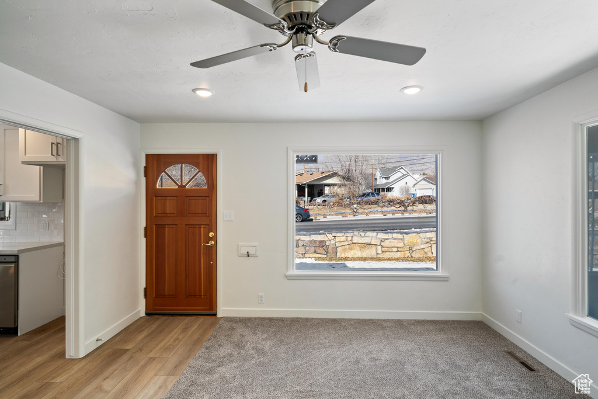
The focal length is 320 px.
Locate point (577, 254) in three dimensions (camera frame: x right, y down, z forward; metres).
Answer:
(2.12, 0.42, 2.46)

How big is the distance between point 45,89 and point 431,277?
419 centimetres

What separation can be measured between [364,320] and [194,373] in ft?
6.58

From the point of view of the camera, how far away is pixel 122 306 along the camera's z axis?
3604 millimetres

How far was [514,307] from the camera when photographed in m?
3.20

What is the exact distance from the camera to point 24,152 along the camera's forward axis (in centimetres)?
345

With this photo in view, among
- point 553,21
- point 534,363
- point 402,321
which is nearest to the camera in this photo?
point 553,21

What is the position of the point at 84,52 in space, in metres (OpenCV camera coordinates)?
(-1.33, -0.91, 2.01)

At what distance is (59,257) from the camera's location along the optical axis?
152 inches

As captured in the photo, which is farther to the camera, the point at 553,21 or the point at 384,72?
the point at 384,72

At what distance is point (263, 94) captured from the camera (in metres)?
2.85

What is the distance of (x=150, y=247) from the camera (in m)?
4.01

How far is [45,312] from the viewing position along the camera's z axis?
369cm

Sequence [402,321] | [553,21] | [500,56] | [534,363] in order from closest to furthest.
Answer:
[553,21]
[500,56]
[534,363]
[402,321]

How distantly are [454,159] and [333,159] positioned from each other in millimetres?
1420

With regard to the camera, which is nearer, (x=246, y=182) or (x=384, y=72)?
(x=384, y=72)

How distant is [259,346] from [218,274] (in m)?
1.12

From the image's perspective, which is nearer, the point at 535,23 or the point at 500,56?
the point at 535,23

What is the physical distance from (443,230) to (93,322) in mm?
3838

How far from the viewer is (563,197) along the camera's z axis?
258 centimetres

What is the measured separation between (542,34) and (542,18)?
0.67 feet

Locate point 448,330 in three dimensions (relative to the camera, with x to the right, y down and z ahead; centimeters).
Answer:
(162, 142, 352)

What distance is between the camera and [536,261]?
9.47ft
